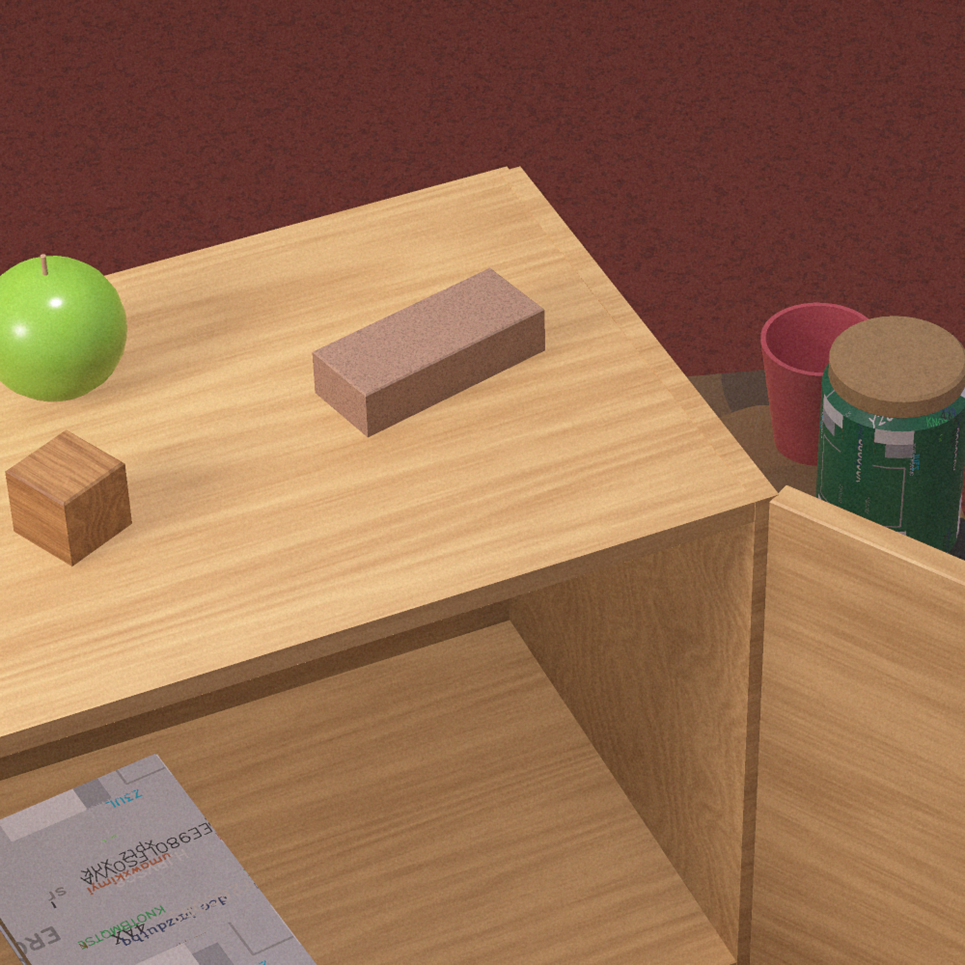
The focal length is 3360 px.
### Report the point-to-point distance between the jar @ (896, 427) and the box @ (428, 351). Report lengths in metres. Round it.
Around 0.4 m

### How far is the point at (752, 363) from me, looking through this camera in metres? Round it.
Around 3.3 m

### Relative to the camera, is the box @ (428, 351) farther off than the point at (347, 205)? Yes or no?
No

### How far is the point at (752, 363) to the block @ (68, 497) in metres? Round it.
Around 1.9 m

### Which of the jar @ (896, 427) and the block @ (68, 497) is the camera farther from?
The jar

### Hey, which is nearer the camera, the point at (331, 238) or the point at (195, 44)?
The point at (331, 238)

### How far from the point at (832, 433) is the point at (195, 44) in metres? Round it.
Around 2.0 m

### Kindly provide the distance between the point at (260, 224) and the point at (562, 724). Report lengths in metres. Round it.
Around 1.8 m

